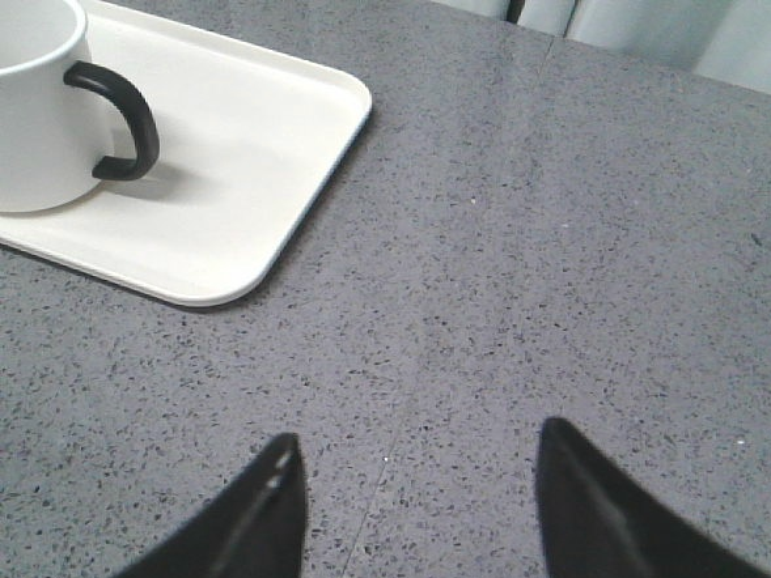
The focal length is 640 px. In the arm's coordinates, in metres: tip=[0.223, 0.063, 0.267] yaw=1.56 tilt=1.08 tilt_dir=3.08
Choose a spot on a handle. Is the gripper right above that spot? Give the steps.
Handle: at (85, 75)
Spot straight below the gripper: below the image
Offset right in the image ≈ -0.156 m
Offset up in the image ≈ 0.234 m
Image right, in the arm's axes = (cos(yaw), sin(yaw)) = (cos(1.56), sin(1.56)) = (0.011, 1.000)
Image up, in the arm's axes = (-sin(yaw), cos(yaw)) = (-1.000, 0.011)
Move = offset right × image right + offset up × image up = -0.156 × (0.011, 1.000) + 0.234 × (-1.000, 0.011) = (-0.236, -0.153) m
New position = tip + move = (0.223, 0.063) + (-0.236, -0.153) = (-0.013, -0.090) m
Distance to move = √((-0.236)² + (-0.153)²) = 0.281 m
Lined up (within 0.02 m)? 0.281 ≥ 0.02, so no
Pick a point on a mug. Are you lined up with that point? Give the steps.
Mug: at (56, 140)
Spot straight below the gripper: below the image
Offset right in the image ≈ -0.174 m
Offset up in the image ≈ 0.222 m
Image right, in the arm's axes = (cos(yaw), sin(yaw)) = (cos(1.56), sin(1.56)) = (0.011, 1.000)
Image up, in the arm's axes = (-sin(yaw), cos(yaw)) = (-1.000, 0.011)
Move = offset right × image right + offset up × image up = -0.174 × (0.011, 1.000) + 0.222 × (-1.000, 0.011) = (-0.224, -0.172) m
New position = tip + move = (0.223, 0.063) + (-0.224, -0.172) = (-0.001, -0.109) m
Distance to move = √((-0.224)² + (-0.172)²) = 0.282 m
Lined up (within 0.02 m)? 0.282 ≥ 0.02, so no
